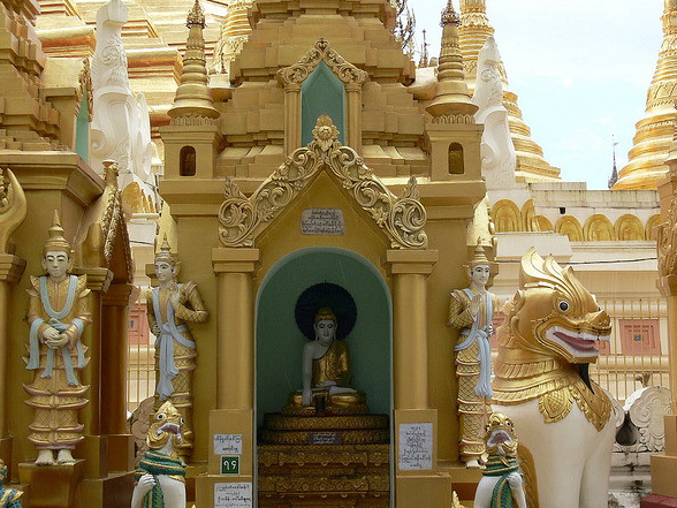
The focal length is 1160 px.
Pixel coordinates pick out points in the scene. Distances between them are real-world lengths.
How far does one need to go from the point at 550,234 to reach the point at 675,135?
7599mm

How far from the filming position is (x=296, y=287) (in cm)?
1256

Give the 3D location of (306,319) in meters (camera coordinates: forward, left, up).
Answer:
(12.50, 0.34, -0.71)

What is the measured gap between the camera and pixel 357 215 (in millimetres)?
11108

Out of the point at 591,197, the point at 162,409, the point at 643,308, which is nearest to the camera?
the point at 162,409

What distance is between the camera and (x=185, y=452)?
11.2 metres

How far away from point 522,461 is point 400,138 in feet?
12.3

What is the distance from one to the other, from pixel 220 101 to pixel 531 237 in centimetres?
1006

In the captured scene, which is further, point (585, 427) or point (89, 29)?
point (89, 29)

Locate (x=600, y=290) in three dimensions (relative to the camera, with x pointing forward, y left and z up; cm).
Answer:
(2187, -496, -70)

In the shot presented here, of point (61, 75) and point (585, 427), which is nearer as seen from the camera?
point (585, 427)

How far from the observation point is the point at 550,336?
11096 mm

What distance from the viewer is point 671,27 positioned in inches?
1130

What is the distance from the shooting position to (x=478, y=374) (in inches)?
441

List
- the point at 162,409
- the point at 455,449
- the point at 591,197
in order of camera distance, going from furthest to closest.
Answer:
the point at 591,197, the point at 455,449, the point at 162,409

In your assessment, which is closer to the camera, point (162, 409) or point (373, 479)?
point (162, 409)

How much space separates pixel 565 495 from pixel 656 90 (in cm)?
1940

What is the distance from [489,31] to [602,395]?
19.9 m

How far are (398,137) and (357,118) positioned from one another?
2.07 feet

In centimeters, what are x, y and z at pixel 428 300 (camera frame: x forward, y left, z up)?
(1149, -90, -46)

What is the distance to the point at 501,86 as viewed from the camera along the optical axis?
25.7 meters

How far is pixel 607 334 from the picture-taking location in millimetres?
11264

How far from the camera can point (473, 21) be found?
29895mm
